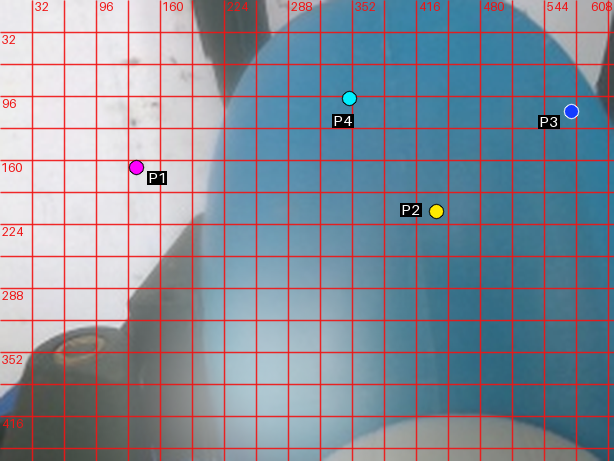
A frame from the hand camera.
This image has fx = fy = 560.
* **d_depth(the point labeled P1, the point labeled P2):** 10 inches
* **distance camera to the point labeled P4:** 3 inches
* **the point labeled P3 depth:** 3 inches
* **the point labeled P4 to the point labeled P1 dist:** 10 inches
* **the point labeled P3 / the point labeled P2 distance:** 1 inch
